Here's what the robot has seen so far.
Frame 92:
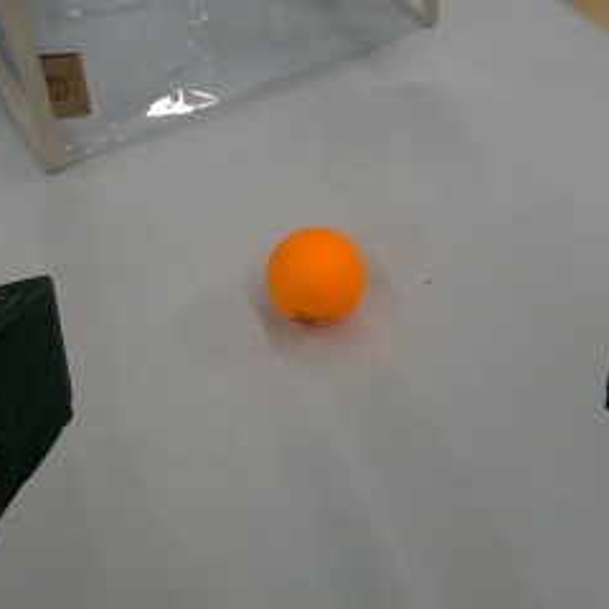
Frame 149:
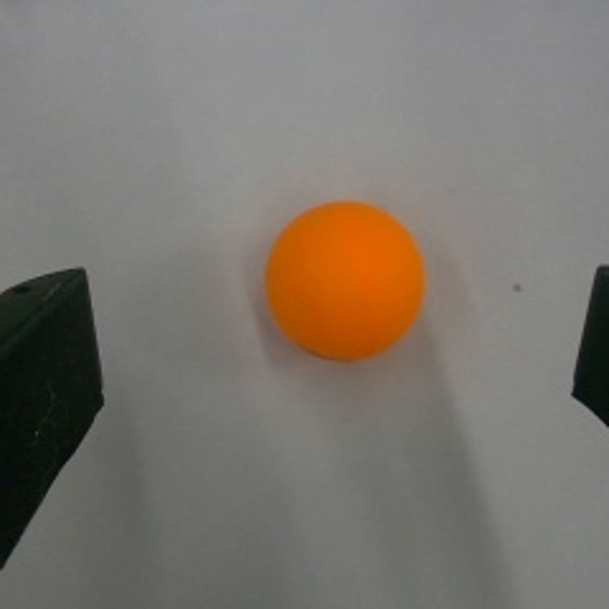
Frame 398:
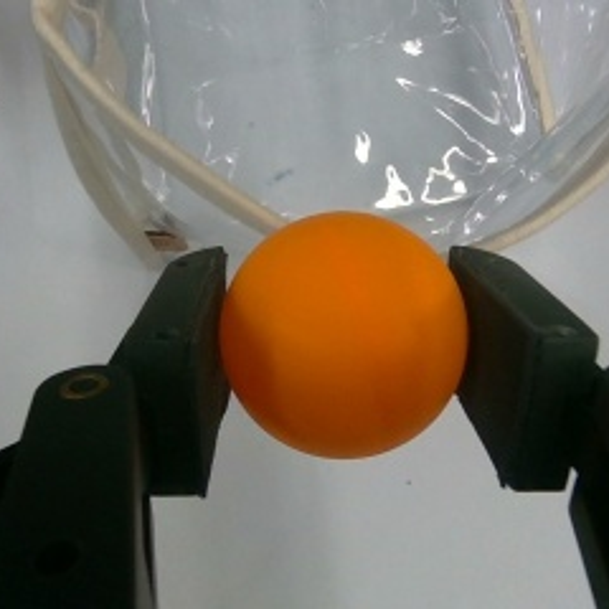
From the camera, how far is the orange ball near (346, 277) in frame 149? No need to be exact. 124 millimeters
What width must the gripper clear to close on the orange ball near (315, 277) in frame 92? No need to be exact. 40 millimeters
